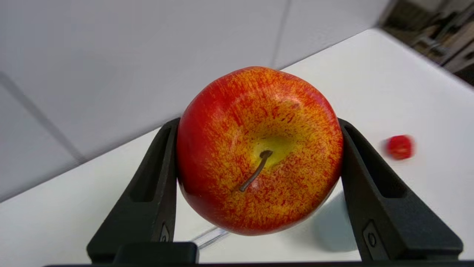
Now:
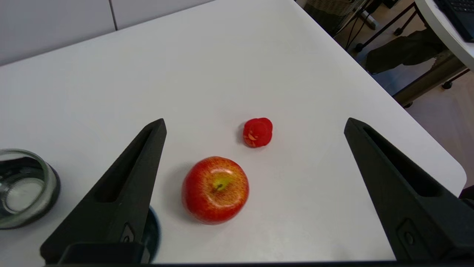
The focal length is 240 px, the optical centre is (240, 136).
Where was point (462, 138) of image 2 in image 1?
out of view
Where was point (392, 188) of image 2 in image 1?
on the gripper
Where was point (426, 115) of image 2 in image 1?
out of view
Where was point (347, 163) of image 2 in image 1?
out of view
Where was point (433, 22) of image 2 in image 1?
out of view
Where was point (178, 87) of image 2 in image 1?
hidden
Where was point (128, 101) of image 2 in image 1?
hidden
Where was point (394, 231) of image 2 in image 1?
on the gripper
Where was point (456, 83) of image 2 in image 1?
out of view
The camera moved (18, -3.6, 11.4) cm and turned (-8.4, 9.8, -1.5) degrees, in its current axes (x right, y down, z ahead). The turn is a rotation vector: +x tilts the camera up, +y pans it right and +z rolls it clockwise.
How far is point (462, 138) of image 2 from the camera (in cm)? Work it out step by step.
In image 1: out of view, so can't triangulate
Depth ~ 168.0 cm
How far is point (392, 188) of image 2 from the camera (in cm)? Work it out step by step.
In image 1: it moves with the camera, so can't triangulate
Depth ~ 8.5 cm
